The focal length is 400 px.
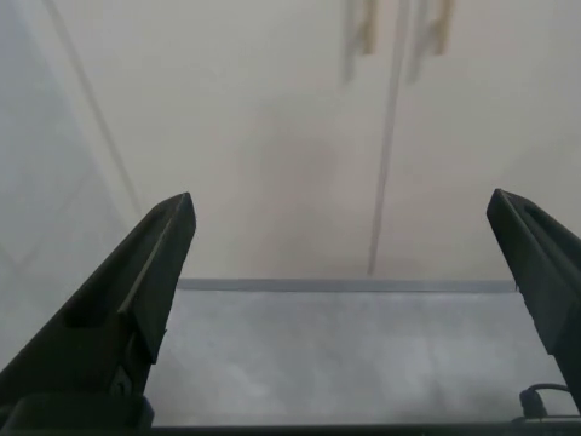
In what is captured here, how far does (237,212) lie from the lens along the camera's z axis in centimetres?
66.0

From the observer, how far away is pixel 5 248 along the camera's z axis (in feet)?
1.462

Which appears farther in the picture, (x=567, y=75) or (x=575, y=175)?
(x=575, y=175)

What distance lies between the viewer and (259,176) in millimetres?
608

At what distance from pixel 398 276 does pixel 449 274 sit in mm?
100

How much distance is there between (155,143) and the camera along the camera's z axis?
0.576 metres

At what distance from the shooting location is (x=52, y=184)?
1.693ft

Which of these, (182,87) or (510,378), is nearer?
(182,87)

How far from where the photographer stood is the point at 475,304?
84.8 centimetres

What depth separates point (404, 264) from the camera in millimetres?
743

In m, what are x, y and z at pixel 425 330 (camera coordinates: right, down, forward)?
(0.280, 0.232, 0.804)

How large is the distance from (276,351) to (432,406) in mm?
307

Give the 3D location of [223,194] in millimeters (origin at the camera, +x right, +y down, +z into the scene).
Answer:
(-106, -38, 634)

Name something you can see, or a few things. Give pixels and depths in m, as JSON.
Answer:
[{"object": "grey floor", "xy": [340, 351], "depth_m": 0.776}]

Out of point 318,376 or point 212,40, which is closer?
point 212,40

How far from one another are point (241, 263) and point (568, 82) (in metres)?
0.580

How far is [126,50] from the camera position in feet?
1.598

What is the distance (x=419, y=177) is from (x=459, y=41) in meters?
0.204
